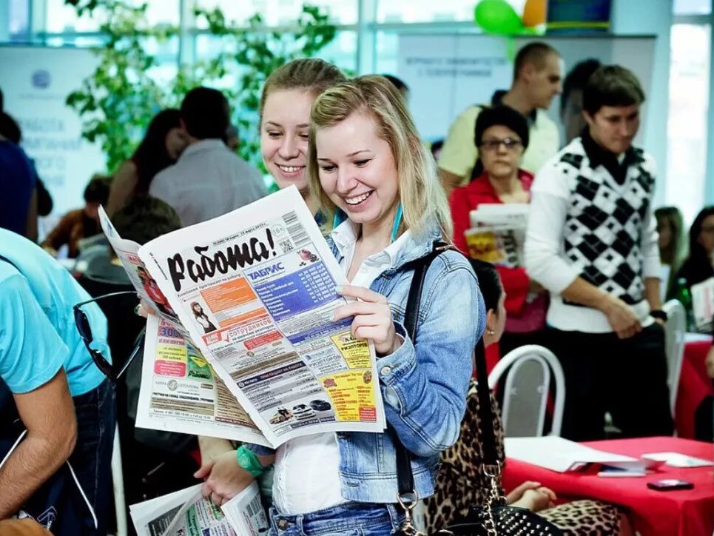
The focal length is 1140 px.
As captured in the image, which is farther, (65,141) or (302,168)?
(65,141)

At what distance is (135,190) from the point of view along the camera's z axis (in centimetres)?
541

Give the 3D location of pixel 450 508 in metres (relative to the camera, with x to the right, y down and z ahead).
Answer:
(0.22, 0.56, 2.64)

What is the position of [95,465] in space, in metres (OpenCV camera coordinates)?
(-0.53, 0.40, 2.33)

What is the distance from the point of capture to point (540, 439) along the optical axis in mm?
3397

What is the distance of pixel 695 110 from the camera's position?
10413 mm

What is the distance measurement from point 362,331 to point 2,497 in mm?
912

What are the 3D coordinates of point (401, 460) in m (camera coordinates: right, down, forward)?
(0.07, 0.31, 1.81)

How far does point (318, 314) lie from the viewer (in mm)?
1694

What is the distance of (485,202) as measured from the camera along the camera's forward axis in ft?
15.1

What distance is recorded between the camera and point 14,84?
917 centimetres

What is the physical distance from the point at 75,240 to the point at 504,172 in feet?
13.6

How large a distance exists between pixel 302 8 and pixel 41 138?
2.59 m

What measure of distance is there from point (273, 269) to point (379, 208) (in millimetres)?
243

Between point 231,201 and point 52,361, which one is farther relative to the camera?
point 231,201

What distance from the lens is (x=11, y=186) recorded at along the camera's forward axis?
520cm

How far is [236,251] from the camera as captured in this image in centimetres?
167

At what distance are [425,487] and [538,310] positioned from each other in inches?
107

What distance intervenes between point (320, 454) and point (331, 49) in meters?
9.46

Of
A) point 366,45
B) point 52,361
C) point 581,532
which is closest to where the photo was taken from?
point 52,361

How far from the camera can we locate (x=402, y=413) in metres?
1.71

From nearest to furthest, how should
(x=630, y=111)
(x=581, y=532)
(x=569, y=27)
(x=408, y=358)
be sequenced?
(x=408, y=358)
(x=581, y=532)
(x=630, y=111)
(x=569, y=27)
